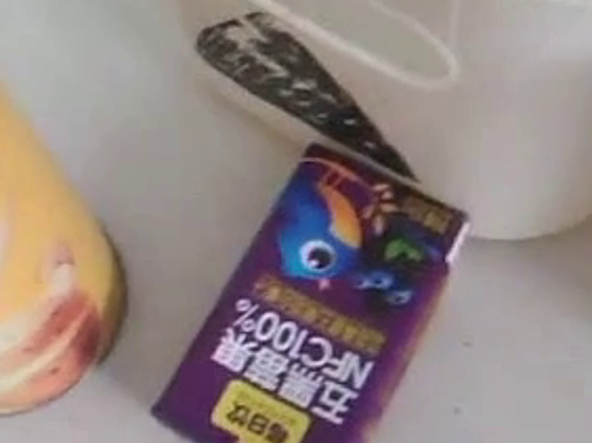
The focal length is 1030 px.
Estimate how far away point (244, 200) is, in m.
0.310
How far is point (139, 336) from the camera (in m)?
0.295
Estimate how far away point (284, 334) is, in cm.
26.4
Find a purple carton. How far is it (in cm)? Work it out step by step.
Pixel: (286, 381)
Edges: (231, 277), (404, 369)
Size in pixels = sqrt((404 - 231)**2 + (369 - 277)**2) = 196 px
Real size ~ 5.1 cm
Depth = focal length * real size / size in pixels = 1030 * 5.1 / 196 = 26.8 cm
